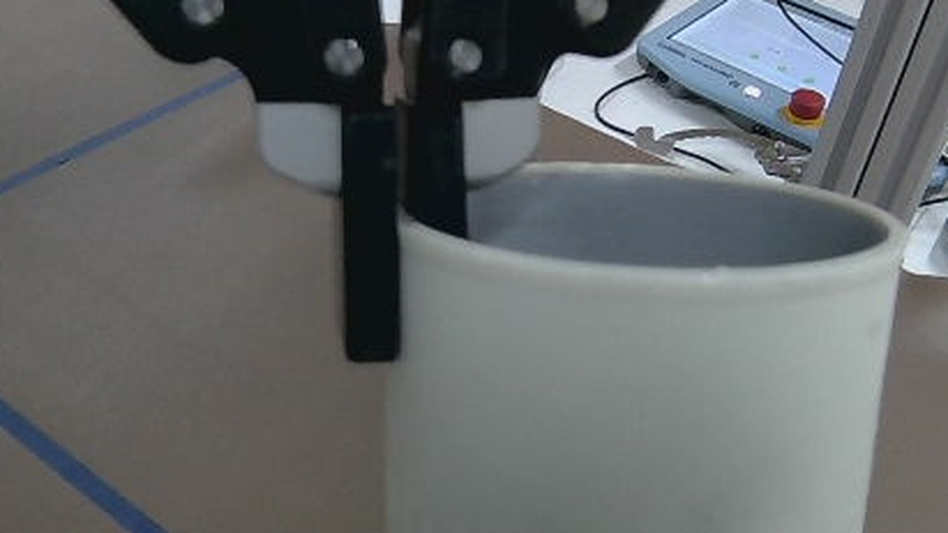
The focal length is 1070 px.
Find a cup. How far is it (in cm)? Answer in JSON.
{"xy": [635, 379], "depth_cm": 14.7}
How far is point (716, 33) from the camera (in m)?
1.013
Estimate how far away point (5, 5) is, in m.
0.768
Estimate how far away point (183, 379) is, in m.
0.511
